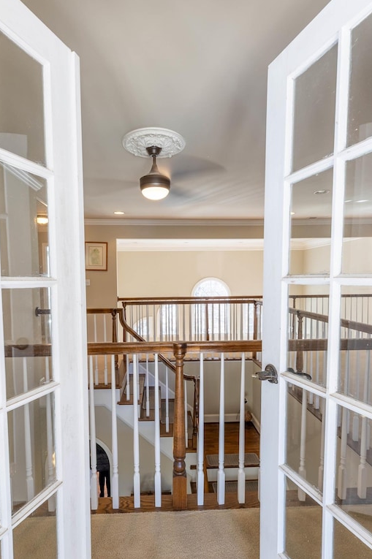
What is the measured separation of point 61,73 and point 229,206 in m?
3.86

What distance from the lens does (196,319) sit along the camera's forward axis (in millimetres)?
5929

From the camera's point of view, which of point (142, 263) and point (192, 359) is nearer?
point (192, 359)

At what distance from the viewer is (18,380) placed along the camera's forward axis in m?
0.89

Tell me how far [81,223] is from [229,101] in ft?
4.50

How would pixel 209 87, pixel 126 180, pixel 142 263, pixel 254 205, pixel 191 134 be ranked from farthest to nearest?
pixel 142 263 → pixel 254 205 → pixel 126 180 → pixel 191 134 → pixel 209 87

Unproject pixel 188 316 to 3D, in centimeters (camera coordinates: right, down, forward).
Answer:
(4, 83, 661)

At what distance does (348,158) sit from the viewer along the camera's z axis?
34.8 inches

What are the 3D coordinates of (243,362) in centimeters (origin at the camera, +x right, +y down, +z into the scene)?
(37, 55, 201)

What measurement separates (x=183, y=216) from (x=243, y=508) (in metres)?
4.38

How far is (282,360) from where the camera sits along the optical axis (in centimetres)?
110

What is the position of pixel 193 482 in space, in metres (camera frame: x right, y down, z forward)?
(0.10, 2.79, 4.03)

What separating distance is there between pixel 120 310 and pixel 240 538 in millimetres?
3490

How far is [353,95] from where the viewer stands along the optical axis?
2.92 feet

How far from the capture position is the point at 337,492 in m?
0.89

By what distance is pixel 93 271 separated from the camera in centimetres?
544

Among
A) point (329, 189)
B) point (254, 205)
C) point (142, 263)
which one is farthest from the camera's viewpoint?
point (142, 263)

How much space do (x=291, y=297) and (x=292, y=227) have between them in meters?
0.24

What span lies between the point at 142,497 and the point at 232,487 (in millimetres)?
3311

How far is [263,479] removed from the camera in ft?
3.93

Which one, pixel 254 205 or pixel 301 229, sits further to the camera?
pixel 254 205

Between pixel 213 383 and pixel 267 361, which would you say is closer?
pixel 267 361

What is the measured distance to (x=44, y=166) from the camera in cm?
98
